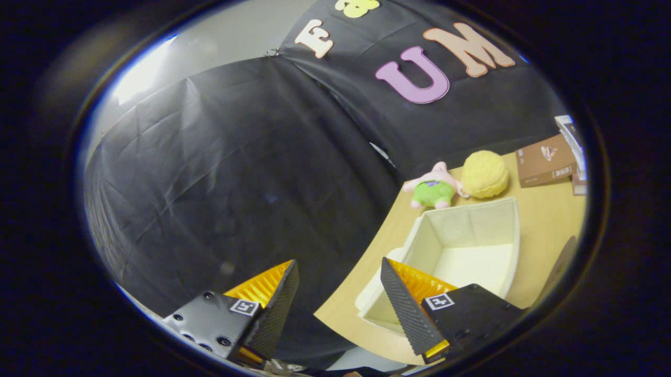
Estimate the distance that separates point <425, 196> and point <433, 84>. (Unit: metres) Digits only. 0.570
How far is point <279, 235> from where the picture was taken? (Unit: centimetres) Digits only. 54.8
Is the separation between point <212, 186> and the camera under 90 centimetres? yes
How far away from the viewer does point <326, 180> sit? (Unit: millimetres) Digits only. 696
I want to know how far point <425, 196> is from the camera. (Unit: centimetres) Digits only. 50.8
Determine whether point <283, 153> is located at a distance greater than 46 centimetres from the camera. yes
